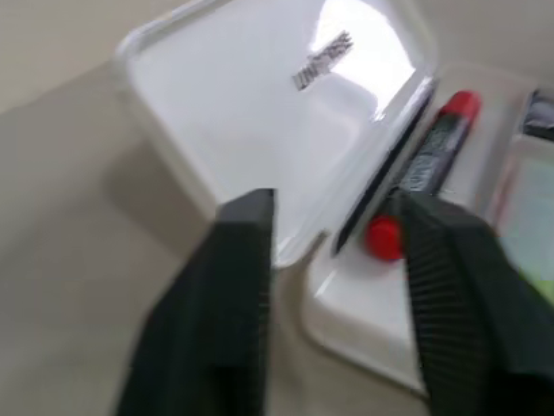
[request] Depth-wise, the pencil case at x=287, y=105 or the spot at x=421, y=214: which comes first?
[reply] spot at x=421, y=214
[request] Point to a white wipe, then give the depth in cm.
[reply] White wipe not visible.
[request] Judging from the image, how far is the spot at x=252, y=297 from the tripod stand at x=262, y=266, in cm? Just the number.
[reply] Not in the image.
